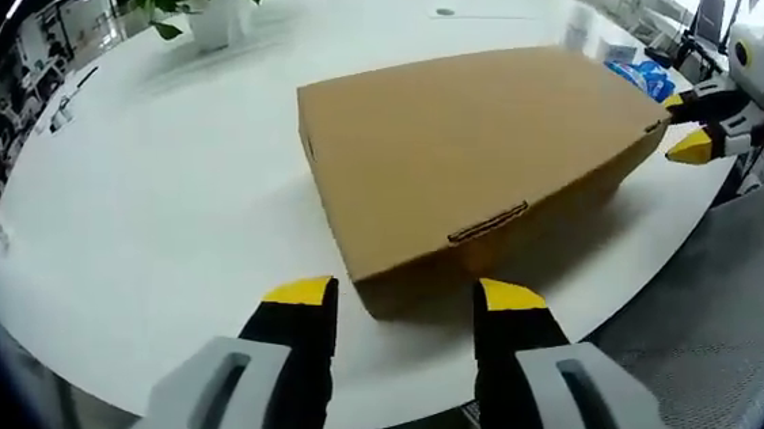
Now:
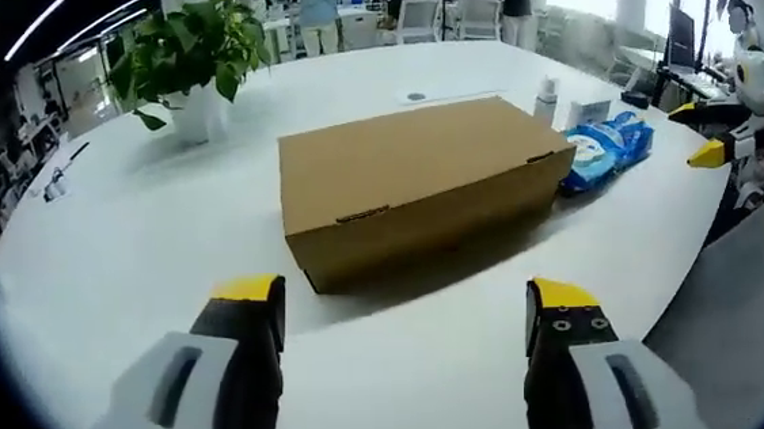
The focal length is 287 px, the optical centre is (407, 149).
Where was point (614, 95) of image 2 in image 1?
[639, 46]
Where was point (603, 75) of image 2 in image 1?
[626, 31]
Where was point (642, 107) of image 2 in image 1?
[664, 66]
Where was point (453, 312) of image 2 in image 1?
hidden
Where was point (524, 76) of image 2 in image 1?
[552, 11]
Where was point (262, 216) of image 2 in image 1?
[288, 111]
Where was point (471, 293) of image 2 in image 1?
hidden
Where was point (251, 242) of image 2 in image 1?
[276, 136]
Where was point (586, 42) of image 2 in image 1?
out of view
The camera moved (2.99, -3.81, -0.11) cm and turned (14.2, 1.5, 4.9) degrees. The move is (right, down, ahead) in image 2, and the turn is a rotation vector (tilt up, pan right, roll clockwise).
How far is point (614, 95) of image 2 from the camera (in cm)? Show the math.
Same point in image 1: (639, 46)
Lens distortion: too large to triangulate
Estimated depth ~ 69.2 cm
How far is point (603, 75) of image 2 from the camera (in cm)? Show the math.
Same point in image 1: (626, 31)
Lens distortion: too large to triangulate
Estimated depth ~ 326.8 cm
